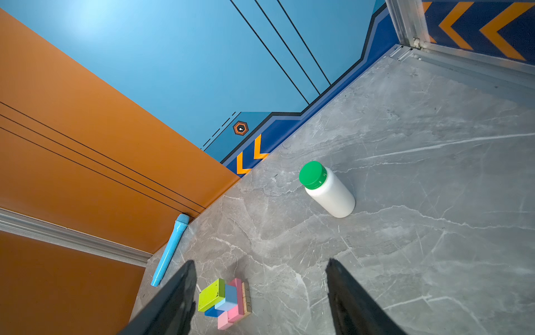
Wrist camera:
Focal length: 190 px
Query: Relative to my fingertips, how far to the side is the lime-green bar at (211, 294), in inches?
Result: Left by 3.5 inches
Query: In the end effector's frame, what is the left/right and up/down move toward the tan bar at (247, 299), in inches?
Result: Left by 1.0 inches; down by 11.7 inches
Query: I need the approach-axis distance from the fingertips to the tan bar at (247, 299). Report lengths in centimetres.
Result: 15.3 centimetres
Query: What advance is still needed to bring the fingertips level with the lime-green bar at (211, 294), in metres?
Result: 0.145 metres
